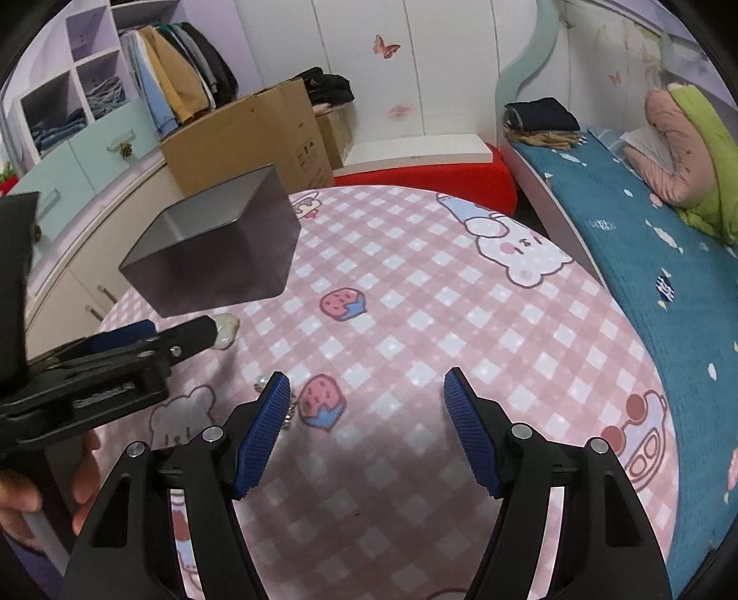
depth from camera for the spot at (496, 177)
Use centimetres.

about 100.4 cm

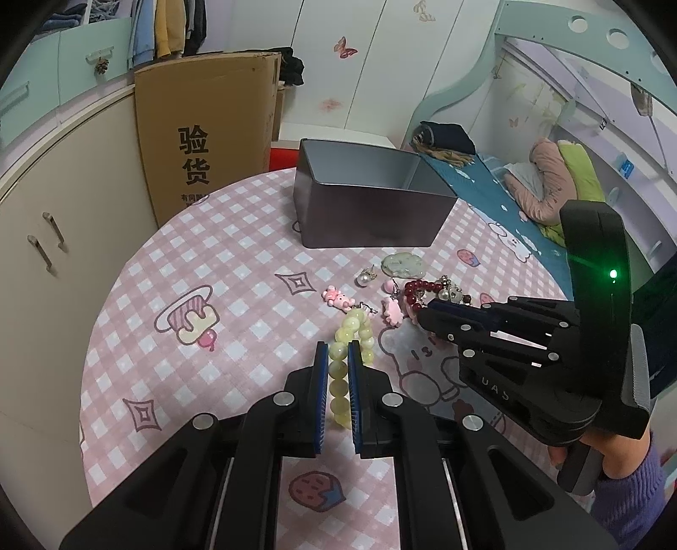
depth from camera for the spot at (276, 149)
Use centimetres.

about 107.0 cm

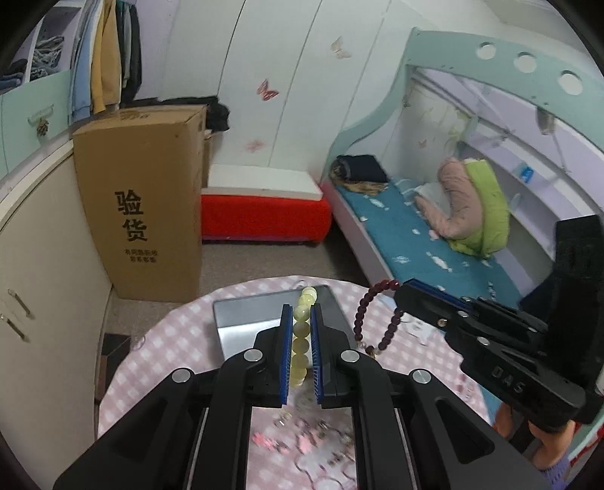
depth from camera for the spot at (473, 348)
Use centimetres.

about 8.3 cm

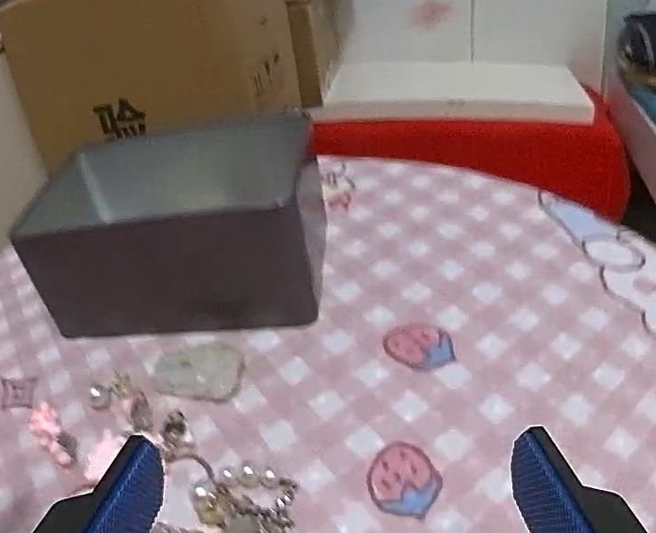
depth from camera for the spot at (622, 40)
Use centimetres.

about 121.5 cm

